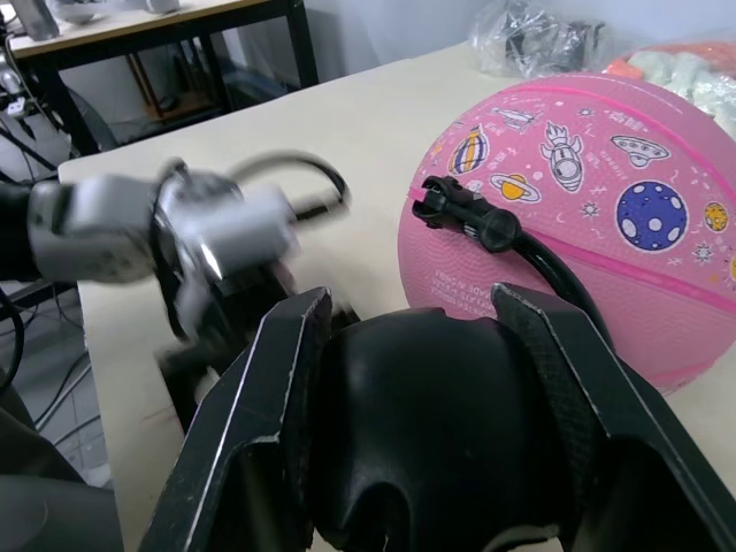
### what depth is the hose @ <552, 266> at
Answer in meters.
0.152 m

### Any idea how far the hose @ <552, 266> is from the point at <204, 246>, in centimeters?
14.1 cm

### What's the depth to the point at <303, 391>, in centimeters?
6.9 cm

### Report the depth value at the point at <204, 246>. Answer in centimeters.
19.5 cm

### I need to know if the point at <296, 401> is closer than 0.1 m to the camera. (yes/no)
Yes

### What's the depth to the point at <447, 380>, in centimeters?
7.2 cm

